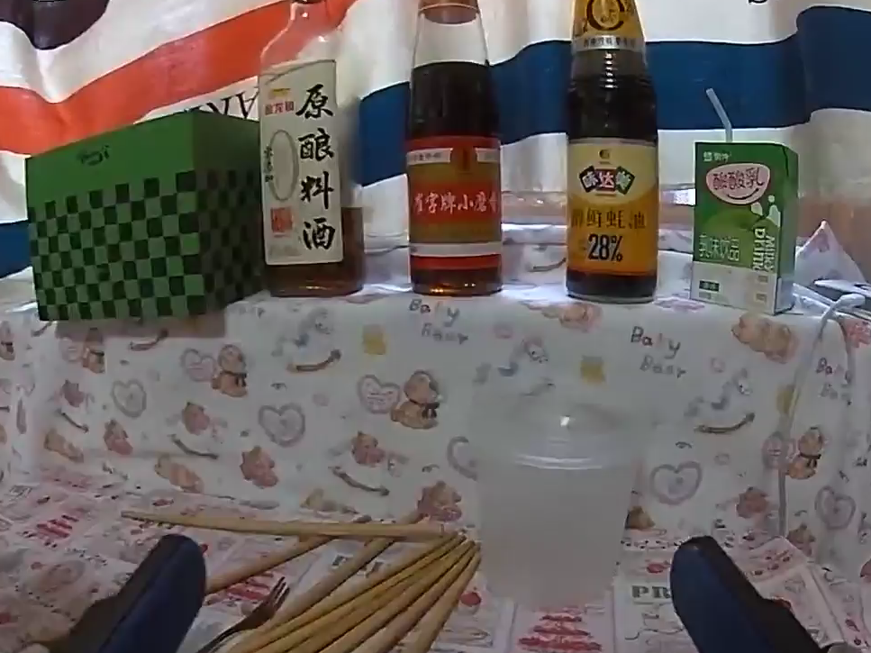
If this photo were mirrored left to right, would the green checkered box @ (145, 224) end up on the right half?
yes

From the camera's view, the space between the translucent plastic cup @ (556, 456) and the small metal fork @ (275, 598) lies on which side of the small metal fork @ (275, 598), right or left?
right

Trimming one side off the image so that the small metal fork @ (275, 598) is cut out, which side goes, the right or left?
left

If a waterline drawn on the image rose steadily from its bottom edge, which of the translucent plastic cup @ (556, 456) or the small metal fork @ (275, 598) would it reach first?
the small metal fork

